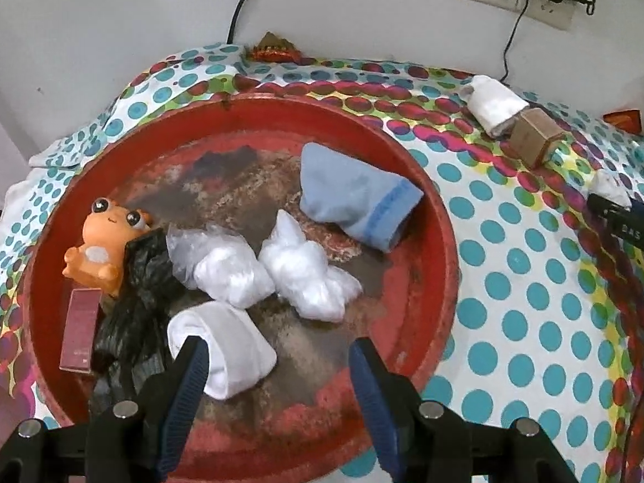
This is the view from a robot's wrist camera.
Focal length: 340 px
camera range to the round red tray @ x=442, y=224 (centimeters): 20.6
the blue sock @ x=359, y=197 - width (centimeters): 5.0
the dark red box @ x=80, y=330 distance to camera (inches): 7.9
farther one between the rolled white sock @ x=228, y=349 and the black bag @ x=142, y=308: black bag
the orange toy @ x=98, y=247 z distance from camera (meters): 0.224
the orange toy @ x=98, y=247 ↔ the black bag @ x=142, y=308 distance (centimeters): 5.9
